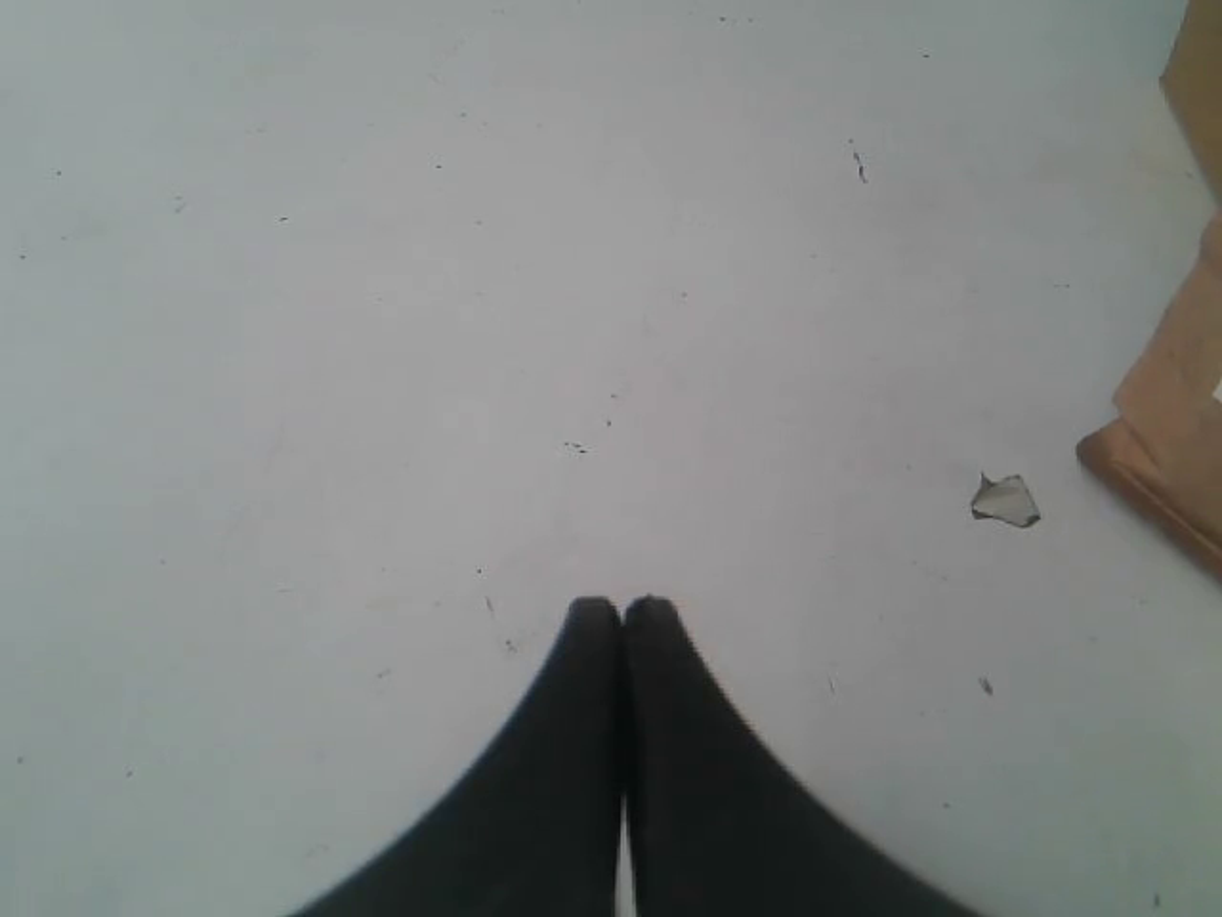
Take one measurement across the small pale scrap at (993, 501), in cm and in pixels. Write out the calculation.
Actual size ~ 1.9 cm
Edge pixels: (972, 500), (1033, 503)
Size in the image = sqrt((1033 - 972)**2 + (503 - 500)**2) = 61 px
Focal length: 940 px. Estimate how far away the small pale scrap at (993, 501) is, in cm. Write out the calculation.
Depth = focal length * actual size / size in the image = 940 * 1.9 / 61 = 29.3 cm
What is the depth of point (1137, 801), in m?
0.239
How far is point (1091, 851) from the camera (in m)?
0.230
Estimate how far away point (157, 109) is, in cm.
54.1
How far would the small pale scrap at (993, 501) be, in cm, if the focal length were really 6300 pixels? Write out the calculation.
Depth = focal length * actual size / size in the image = 6300 * 1.9 / 61 = 196.2 cm
